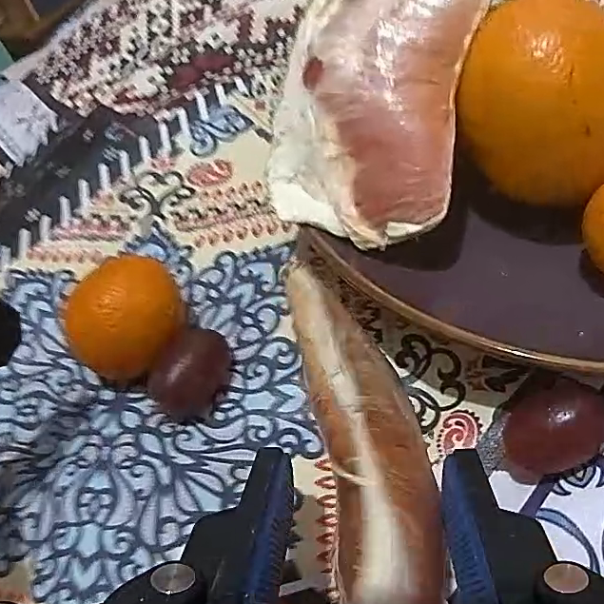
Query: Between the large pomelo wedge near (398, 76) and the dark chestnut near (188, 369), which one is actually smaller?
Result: the dark chestnut
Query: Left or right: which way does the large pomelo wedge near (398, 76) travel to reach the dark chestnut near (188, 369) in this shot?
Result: left
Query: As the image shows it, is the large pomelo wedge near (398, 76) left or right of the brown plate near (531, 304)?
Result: left
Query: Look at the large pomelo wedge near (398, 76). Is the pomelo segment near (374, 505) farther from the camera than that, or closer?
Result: closer
